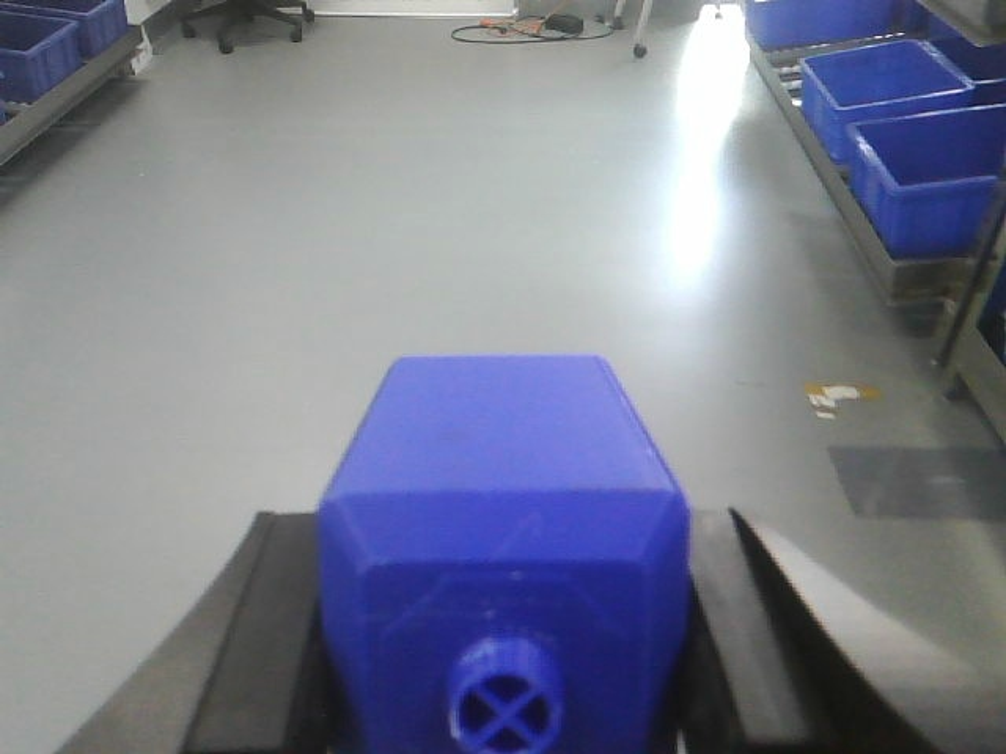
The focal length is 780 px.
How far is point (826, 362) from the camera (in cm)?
170.1
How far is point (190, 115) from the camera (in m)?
2.956
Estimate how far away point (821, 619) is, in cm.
8.1
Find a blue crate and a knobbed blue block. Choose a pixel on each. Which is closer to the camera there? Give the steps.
Blue crate: pixel (903, 77), depth ≈ 219.1 cm
Knobbed blue block: pixel (505, 511), depth ≈ 8.3 cm
Comparison: 8.3 < 219.1
Answer: knobbed blue block
